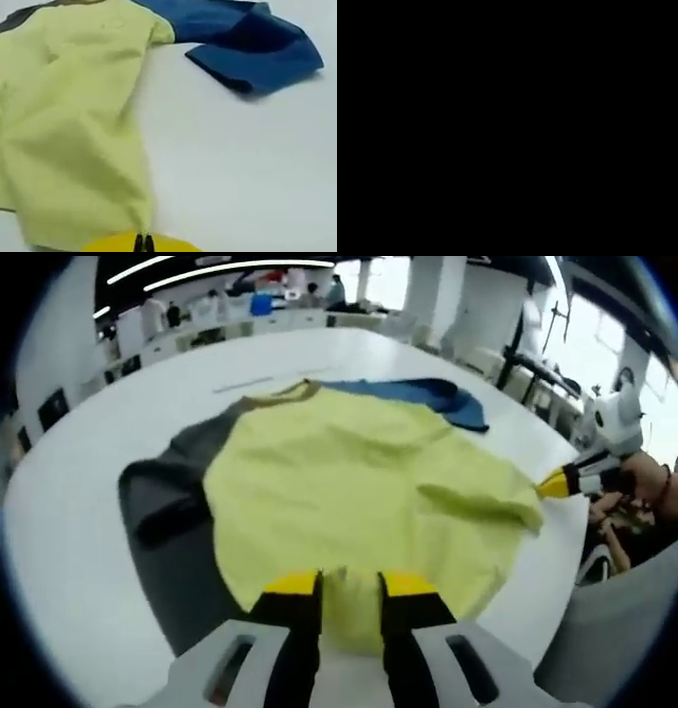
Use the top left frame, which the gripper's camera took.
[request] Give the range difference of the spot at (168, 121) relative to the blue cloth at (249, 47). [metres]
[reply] About -0.053 meters.
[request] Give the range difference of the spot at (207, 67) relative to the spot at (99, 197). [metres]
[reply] About 0.093 meters.
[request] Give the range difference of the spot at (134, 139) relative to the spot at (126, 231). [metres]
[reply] About 0.037 meters.
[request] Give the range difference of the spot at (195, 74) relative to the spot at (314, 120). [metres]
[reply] About 0.039 meters.
